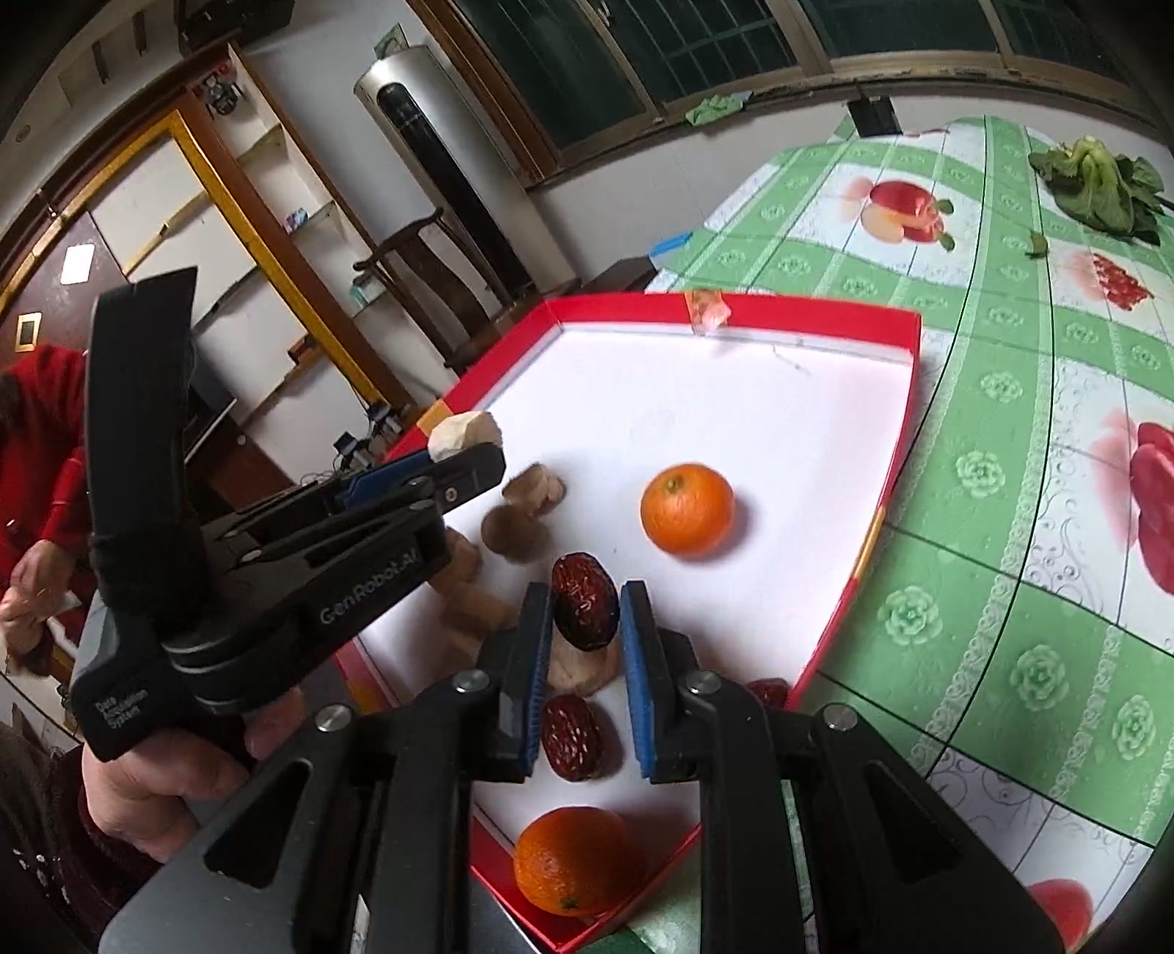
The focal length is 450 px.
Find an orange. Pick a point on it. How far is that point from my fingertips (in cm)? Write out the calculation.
Where the fingertips would meet: at (585, 609), depth ~ 12.9 cm
Orange: at (687, 505), depth ~ 14.1 cm
Forward = object depth - fingertip depth = 14.1 - 12.9 = 1.2 cm
Right of the fingertips ~ 3.2 cm
Down from the fingertips ~ -3.0 cm
Straight-line distance = sqrt(forward**2 + right**2 + down**2) = sqrt(1.2**2 + 3.2**2 + (-3.0)**2) = 4.5 cm
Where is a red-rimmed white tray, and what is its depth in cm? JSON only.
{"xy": [797, 398], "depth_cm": 18.4}
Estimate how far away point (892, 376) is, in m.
0.165
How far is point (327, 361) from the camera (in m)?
1.642
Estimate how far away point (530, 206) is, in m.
1.596
